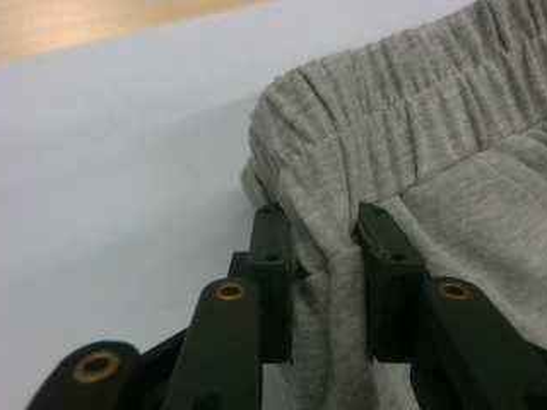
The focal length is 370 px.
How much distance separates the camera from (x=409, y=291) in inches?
2.84

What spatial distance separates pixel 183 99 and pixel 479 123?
0.117 m

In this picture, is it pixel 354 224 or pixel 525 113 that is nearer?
pixel 354 224

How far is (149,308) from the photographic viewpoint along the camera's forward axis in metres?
0.121

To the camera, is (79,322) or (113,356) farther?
(79,322)

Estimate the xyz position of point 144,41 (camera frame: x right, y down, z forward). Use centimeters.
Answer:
(-6.0, -7.6, 17.3)

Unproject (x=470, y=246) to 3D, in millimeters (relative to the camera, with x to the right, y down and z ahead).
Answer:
(62, 13, 113)

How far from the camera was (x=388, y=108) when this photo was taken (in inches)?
4.53

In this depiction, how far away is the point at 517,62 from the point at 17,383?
19.0 cm

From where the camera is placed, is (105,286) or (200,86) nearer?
(105,286)

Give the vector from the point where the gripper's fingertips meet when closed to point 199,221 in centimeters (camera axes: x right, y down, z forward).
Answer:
(-4.2, -0.1, 2.5)

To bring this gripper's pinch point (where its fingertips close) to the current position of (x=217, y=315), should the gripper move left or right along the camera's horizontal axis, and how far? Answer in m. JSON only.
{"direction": "left", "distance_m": 0.024}

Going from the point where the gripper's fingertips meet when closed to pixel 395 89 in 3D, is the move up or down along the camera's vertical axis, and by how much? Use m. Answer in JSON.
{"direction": "up", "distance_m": 0.043}

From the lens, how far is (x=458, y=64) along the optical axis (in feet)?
0.396

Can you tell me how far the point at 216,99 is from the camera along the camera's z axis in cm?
16.4

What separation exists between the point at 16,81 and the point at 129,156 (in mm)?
59

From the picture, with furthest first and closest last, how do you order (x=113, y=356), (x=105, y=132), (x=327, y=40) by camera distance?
(x=327, y=40), (x=105, y=132), (x=113, y=356)

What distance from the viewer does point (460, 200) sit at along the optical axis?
0.117 meters

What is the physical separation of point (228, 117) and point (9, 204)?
0.284ft

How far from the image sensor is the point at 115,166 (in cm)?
14.2

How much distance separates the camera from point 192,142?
152 millimetres

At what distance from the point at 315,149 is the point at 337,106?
0.051 ft

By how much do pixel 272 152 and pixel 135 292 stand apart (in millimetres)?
67

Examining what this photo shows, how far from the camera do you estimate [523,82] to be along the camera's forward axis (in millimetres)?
128

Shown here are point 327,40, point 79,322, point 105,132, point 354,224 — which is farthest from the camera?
point 327,40

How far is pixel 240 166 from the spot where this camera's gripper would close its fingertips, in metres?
0.052

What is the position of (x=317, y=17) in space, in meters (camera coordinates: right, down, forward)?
(0.024, -0.102, 0.201)
